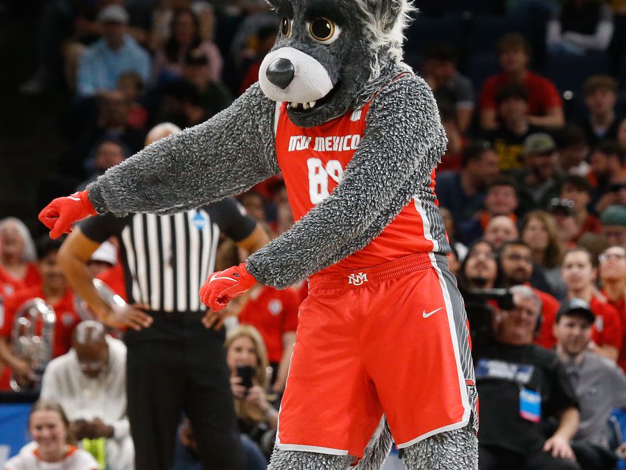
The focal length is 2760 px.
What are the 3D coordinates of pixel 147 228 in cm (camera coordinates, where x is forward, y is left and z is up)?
(1131, 68, 3)

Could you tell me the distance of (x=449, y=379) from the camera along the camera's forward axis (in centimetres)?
734

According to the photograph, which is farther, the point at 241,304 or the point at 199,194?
the point at 241,304

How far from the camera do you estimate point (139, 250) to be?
37.0 feet

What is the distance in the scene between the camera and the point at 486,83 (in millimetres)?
20522

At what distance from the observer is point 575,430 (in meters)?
13.4

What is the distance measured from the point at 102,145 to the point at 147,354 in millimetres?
7970

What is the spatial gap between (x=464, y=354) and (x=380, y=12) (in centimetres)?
98

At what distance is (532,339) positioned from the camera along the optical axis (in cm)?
1381

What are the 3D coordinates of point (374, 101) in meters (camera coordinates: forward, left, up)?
(7.52, -0.17, 0.36)

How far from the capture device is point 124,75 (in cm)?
2129

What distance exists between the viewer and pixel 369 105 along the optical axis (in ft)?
24.7

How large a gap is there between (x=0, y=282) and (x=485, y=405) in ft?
15.0

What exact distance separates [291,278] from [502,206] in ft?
34.3

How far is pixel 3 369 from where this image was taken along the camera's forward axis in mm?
16049

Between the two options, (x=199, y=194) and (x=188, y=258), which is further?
(x=188, y=258)

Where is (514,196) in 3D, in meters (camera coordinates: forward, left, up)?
(17.72, -1.29, 0.25)

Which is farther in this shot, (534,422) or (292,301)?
(292,301)

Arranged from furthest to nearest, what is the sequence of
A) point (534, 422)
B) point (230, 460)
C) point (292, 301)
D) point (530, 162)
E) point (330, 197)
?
1. point (530, 162)
2. point (292, 301)
3. point (534, 422)
4. point (230, 460)
5. point (330, 197)

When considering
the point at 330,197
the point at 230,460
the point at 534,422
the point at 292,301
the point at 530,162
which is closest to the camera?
the point at 330,197

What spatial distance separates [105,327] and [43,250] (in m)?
1.28

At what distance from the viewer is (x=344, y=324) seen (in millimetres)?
7408

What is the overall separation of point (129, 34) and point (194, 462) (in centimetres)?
988
